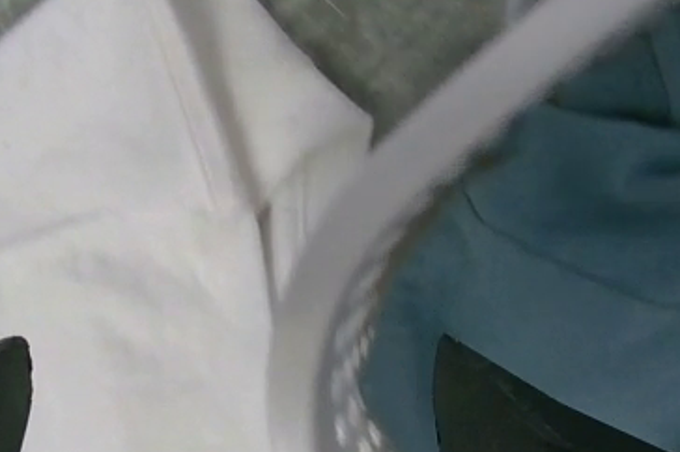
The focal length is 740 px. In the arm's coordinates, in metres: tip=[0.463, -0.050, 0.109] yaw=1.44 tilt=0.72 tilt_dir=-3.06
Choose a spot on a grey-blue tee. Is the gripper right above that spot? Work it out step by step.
Grey-blue tee: pixel (632, 197)
Going straight down, the gripper lands at: (289, 278)
Offset right in the image ≈ 0.085 m
Offset up in the image ≈ 0.031 m
Image right, in the arm's axes = (cos(yaw), sin(yaw)) = (cos(1.44), sin(1.44)) = (0.130, 0.991)
Image up, in the arm's axes = (-sin(yaw), cos(yaw)) = (-0.991, 0.130)
Move = offset right × image right + offset up × image up = 0.085 × (0.130, 0.991) + 0.031 × (-0.991, 0.130) = (-0.020, 0.088) m
Target = tip + move = (0.463, -0.050) + (-0.020, 0.088) = (0.443, 0.038) m
Distance to move = √((-0.020)² + 0.088²) = 0.090 m
Lined up (within 0.02 m)? 0.090 ≥ 0.02, so no
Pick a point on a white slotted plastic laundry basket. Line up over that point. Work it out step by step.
White slotted plastic laundry basket: pixel (389, 178)
Going straight down, the gripper lands at: (289, 278)
Offset right in the image ≈ 0.032 m
Offset up in the image ≈ 0.036 m
Image right, in the arm's axes = (cos(yaw), sin(yaw)) = (cos(1.44), sin(1.44)) = (0.130, 0.991)
Image up, in the arm's axes = (-sin(yaw), cos(yaw)) = (-0.991, 0.130)
Move = offset right × image right + offset up × image up = 0.032 × (0.130, 0.991) + 0.036 × (-0.991, 0.130) = (-0.032, 0.036) m
Target = tip + move = (0.463, -0.050) + (-0.032, 0.036) = (0.431, -0.014) m
Distance to move = √((-0.032)² + 0.036²) = 0.048 m
Lined up already (within 0.02 m)? 0.048 ≥ 0.02, so no
